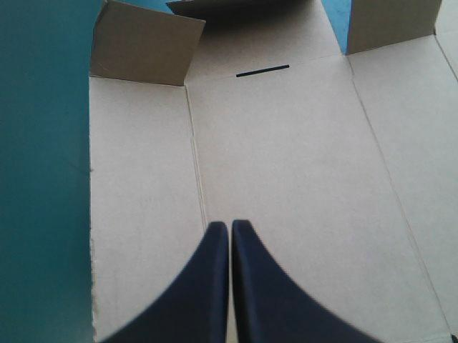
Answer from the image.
(1) What advance is still needed to bring the fingertips level with the spot at (286, 158)? Tell me briefly.
Solution: About 22 cm, forward only.
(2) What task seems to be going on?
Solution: Folding or unfolding a box
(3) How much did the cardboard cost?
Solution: Can't tell from the photo
(4) What side-to-side motion aligns the claw with the spot at (286, 158)? Tell me briefly.
Solution: Close to 6 cm to the right.
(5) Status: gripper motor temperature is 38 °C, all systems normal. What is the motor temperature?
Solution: The gripper motor temperature is 38 °C.
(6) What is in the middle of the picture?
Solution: A flattened cardboard box
